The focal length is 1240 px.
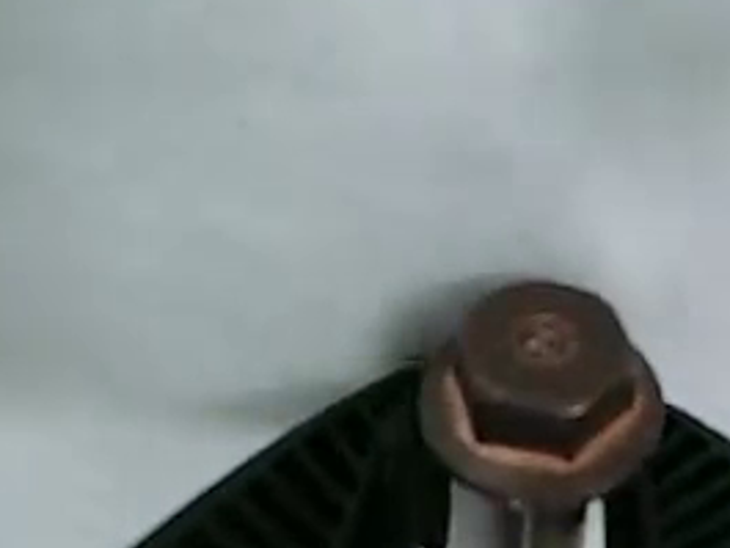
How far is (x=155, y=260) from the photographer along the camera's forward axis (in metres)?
0.125

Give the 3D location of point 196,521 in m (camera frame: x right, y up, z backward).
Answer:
(-0.014, -0.021, -0.108)

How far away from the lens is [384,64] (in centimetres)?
11.1

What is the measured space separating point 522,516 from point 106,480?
0.050 meters

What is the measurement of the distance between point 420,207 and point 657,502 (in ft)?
0.117

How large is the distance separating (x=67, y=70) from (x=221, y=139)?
1.4 centimetres

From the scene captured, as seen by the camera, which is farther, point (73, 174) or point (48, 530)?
point (48, 530)

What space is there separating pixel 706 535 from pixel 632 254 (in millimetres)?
31

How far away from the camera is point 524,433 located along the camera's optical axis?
0.372 ft

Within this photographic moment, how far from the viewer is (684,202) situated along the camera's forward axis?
11.8 cm

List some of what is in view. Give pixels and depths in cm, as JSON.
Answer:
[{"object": "copper bolt", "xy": [538, 395], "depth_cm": 11.2}]

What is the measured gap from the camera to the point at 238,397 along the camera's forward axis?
0.447 ft

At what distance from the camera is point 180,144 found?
117 millimetres

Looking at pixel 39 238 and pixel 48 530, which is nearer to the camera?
pixel 39 238

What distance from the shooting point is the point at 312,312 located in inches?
5.06

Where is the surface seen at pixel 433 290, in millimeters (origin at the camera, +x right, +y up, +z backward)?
(7, -2, -126)

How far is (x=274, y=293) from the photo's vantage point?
0.418 feet
